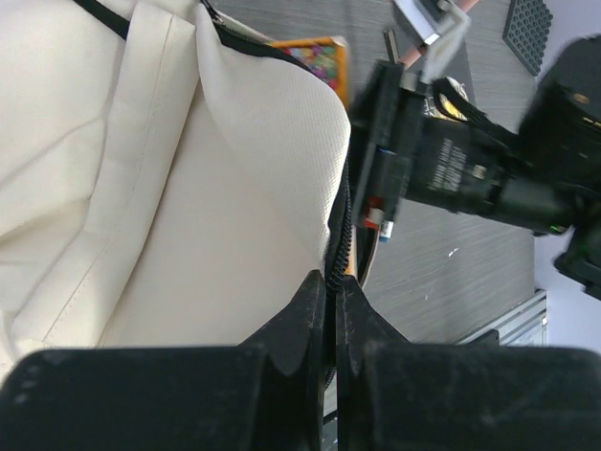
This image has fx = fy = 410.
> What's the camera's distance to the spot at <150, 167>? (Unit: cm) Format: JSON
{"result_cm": 31}
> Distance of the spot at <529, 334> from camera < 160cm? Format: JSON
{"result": true}
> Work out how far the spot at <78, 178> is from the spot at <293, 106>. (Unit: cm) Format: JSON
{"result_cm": 20}
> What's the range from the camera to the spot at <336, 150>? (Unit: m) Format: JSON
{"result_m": 0.15}
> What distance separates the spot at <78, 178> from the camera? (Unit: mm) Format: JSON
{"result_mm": 297}
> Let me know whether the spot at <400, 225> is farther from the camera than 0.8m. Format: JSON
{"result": false}
